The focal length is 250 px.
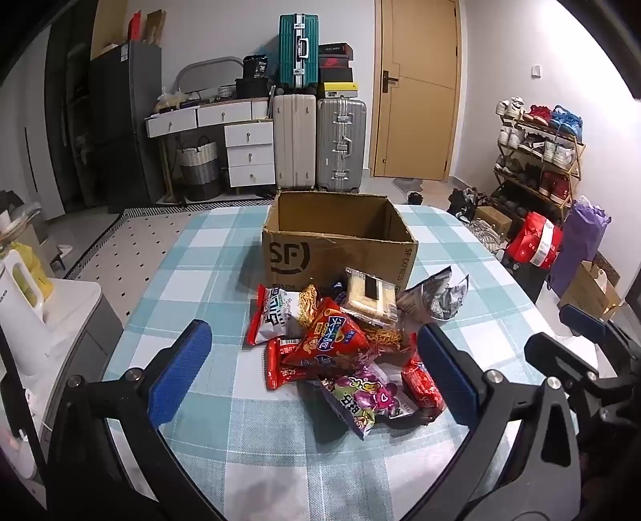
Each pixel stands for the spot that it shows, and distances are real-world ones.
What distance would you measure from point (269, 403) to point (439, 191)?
9.175ft

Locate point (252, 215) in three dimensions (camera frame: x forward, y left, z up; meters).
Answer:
(0.688, 0.175, 0.103)

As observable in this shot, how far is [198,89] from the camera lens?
5.557 feet

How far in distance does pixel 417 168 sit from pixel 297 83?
5.666 ft

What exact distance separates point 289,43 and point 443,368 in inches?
89.94

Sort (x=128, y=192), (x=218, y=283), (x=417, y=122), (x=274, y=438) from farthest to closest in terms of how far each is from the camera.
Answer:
(x=417, y=122), (x=128, y=192), (x=218, y=283), (x=274, y=438)

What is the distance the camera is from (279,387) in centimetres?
28.1

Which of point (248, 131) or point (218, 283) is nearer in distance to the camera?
point (218, 283)

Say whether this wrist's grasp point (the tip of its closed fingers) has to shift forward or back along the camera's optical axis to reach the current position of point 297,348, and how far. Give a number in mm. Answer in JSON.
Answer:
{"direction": "forward", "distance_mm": 144}

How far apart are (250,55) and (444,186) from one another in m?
2.56

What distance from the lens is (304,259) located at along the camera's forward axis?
1.228ft

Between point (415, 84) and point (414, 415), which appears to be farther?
point (415, 84)

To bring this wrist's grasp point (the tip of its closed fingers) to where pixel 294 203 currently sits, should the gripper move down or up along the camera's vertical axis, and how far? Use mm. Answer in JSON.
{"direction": "up", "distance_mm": 140}

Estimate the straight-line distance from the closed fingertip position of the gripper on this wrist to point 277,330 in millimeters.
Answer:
209

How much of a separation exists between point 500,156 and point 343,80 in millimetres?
1583

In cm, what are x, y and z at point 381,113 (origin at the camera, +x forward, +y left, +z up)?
(232.8, -74.6, 150.3)

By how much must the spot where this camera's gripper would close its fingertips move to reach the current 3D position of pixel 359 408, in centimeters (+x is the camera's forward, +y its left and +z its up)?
(7.1, -4.5, -11.9)

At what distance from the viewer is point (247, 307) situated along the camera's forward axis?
0.40 m

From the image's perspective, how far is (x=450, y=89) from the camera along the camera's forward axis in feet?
6.79

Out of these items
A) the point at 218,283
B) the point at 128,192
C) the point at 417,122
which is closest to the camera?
the point at 218,283

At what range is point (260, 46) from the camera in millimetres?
1614

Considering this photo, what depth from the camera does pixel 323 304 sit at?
32.0cm

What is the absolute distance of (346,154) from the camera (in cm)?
212.5

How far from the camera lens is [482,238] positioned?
1.56 m

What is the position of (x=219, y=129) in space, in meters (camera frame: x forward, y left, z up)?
(1.956, 0.867, 1.116)

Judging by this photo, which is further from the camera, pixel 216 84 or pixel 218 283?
pixel 216 84

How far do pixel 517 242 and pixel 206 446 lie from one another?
144.9cm
